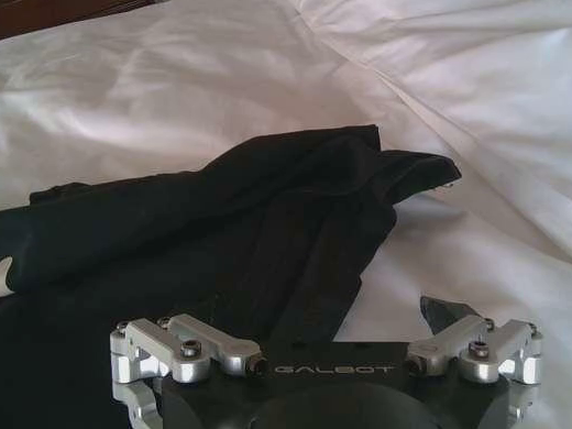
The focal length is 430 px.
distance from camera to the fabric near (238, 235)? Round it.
29 cm
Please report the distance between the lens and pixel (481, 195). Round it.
28 cm
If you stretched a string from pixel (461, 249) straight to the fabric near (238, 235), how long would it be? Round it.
14 cm
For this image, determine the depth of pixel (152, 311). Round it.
27 cm
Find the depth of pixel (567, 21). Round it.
32 cm
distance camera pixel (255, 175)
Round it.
28 cm
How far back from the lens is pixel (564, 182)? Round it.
24 cm
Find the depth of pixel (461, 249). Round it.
24 cm
